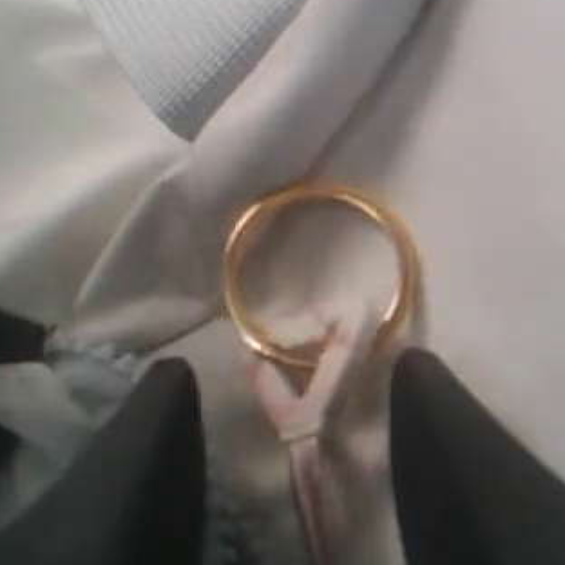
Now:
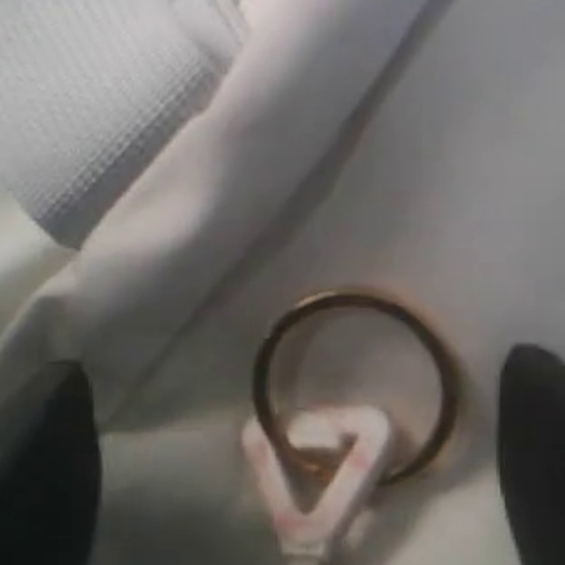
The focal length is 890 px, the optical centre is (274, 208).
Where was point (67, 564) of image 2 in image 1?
on the gripper
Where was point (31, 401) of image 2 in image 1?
on the gripper
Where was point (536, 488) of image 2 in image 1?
on the gripper
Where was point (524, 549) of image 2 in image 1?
on the gripper
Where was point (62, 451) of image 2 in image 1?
on the gripper
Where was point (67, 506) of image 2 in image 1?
on the gripper
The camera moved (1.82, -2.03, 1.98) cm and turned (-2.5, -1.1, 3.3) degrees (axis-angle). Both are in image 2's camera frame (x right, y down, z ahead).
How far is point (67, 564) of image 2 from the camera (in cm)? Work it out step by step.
In image 1: it moves with the camera, so can't triangulate
Depth by eye ≈ 10.7 cm
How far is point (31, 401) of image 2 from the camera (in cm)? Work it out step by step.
In image 1: it moves with the camera, so can't triangulate
Depth by eye ≈ 10.5 cm
